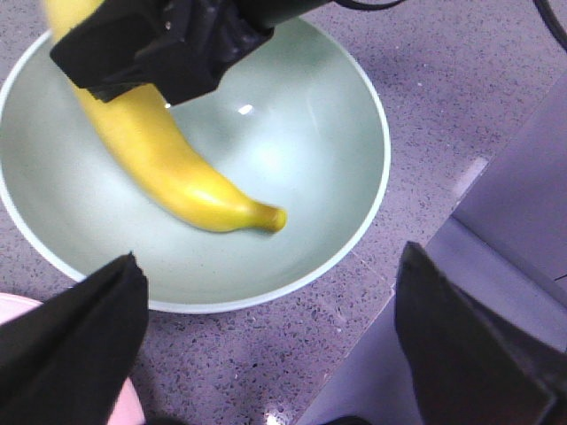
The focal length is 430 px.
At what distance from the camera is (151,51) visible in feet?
0.49

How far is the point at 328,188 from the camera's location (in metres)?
0.27

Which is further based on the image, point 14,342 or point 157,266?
point 157,266

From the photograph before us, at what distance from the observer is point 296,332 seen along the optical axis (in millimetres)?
272

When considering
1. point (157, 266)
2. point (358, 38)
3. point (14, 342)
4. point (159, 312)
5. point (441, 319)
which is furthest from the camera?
point (358, 38)

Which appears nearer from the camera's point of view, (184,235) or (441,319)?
(441,319)

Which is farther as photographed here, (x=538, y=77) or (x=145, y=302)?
(x=538, y=77)

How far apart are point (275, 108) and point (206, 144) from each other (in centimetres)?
5.4

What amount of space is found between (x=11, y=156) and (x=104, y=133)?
0.05 meters

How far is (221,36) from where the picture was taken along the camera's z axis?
0.16 m

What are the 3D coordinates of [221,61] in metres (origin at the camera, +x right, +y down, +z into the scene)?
(-0.024, -0.050, 0.166)

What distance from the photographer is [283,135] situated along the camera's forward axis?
0.999ft

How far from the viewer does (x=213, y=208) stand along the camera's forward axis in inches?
9.90

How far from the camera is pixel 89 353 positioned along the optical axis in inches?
3.27

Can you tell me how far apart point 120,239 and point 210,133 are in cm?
10.2

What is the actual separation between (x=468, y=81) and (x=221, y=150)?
24.7 cm

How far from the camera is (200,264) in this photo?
0.26 meters

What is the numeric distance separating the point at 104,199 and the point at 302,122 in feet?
0.44

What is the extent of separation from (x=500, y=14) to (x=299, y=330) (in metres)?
0.40

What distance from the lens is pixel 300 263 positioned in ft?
0.77

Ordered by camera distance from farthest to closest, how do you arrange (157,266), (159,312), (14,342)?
(159,312) → (157,266) → (14,342)

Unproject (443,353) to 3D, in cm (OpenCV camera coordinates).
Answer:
(3.3, 3.4, 9.2)

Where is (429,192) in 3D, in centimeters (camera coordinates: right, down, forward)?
(11.3, 0.0, 33.9)
